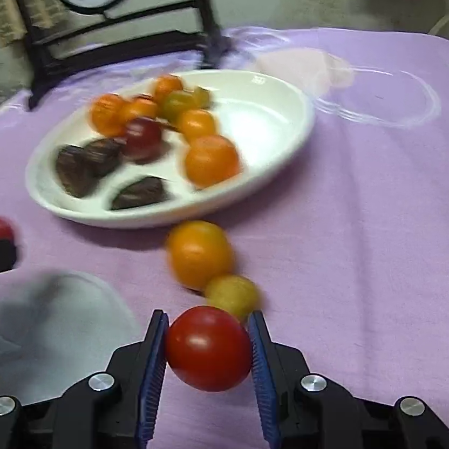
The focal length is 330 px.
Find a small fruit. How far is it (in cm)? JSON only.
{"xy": [199, 249], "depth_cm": 17.4}
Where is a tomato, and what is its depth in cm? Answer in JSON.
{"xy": [208, 349], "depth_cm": 10.1}
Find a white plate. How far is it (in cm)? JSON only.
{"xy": [262, 113], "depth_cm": 30.3}
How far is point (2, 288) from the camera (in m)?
0.221
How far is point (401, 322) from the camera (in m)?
0.147
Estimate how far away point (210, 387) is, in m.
0.103
